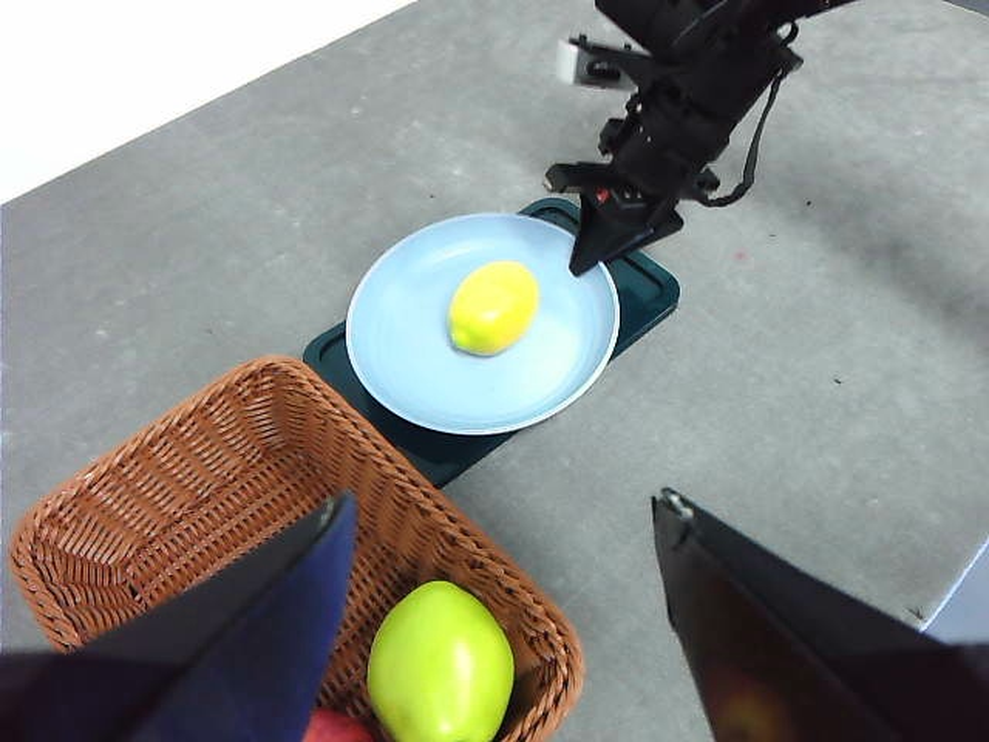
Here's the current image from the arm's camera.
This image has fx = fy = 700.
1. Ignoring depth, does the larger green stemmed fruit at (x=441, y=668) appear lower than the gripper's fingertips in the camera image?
yes
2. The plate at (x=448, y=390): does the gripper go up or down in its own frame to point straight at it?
down
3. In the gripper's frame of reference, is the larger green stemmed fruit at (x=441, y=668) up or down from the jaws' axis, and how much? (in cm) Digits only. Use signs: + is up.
-17.0
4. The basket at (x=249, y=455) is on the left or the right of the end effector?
left
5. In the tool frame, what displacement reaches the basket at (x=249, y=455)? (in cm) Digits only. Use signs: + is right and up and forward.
-17.5, -15.0, 31.5
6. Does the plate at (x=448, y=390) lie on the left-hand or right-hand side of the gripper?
left
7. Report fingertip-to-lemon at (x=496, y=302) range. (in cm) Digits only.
36.6
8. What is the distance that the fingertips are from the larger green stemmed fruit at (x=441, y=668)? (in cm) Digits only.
22.3
